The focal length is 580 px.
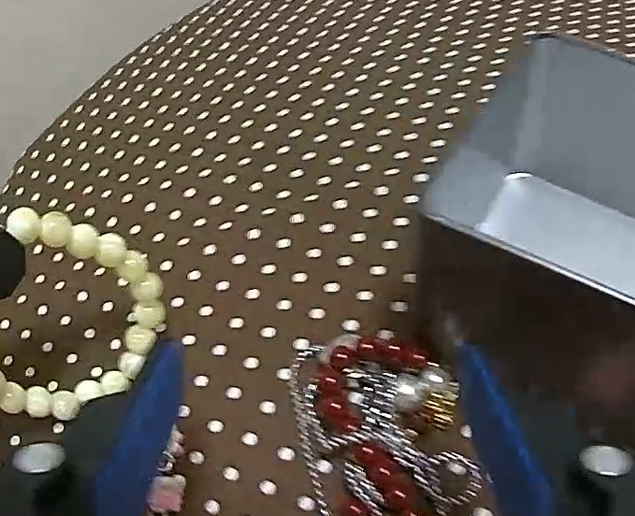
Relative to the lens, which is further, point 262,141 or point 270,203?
point 262,141

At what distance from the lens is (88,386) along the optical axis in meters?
0.176

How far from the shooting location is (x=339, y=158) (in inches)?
9.28

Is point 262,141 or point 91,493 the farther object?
point 262,141

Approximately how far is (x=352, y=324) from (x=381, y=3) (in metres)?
0.213

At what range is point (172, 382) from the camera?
110 mm

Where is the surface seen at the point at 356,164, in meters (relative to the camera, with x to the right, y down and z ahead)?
(0.016, -0.038, 0.232)

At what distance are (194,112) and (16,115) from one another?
55.3 centimetres

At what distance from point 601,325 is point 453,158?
53 mm

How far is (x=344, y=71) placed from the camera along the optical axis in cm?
27.4

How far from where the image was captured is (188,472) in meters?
0.160

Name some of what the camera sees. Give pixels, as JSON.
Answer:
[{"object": "bracelet", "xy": [84, 308]}, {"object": "silver chain", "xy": [378, 464]}]

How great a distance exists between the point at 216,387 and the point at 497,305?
0.092m

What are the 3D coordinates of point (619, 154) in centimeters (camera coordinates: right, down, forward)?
(10.7, -3.4, 18.2)

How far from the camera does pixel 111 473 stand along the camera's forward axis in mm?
79

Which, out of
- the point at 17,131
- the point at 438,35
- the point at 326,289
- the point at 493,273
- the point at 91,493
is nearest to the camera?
the point at 91,493

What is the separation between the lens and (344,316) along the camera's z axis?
0.621 feet

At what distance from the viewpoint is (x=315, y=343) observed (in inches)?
7.24
